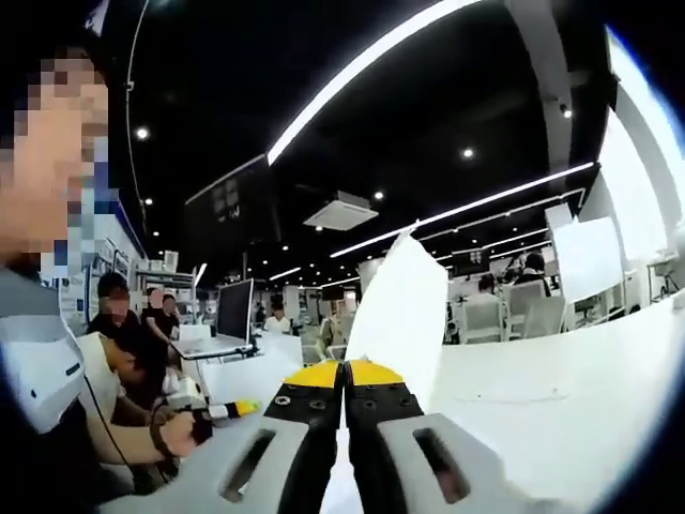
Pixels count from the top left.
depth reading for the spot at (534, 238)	4.43 m.
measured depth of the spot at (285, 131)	1.78 m.
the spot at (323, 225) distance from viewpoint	3.99 m.
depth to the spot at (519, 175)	2.87 m.
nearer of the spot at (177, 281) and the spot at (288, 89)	The spot at (288, 89).
